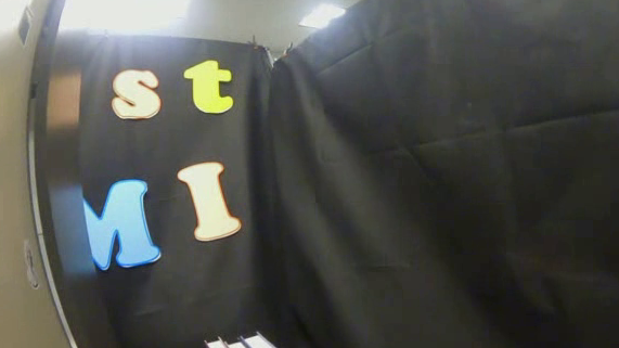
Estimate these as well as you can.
> How much is the distance from the spot at [538, 263] to the spot at [455, 256] in metres?
0.219
> For the spot at [182, 58] and the spot at [572, 31], whose distance to the camera is larger?
spot at [182, 58]
> what depth is the spot at [215, 216] at
Measure in metres.
1.254
> Report the point-to-point distance between the spot at [215, 216] and the spot at [182, 58]. Measure in metres.
0.849
> Range to the spot at [128, 294] in metres?
0.988
> Work out how far the spot at [572, 31] is from the spot at [127, 256]. Measure in metres.
1.398
> I want to know how far the spot at [127, 256] is from the camera. Measure in metres.
1.036
> Find the depth of the spot at [455, 256]. Measure in metres.
0.782
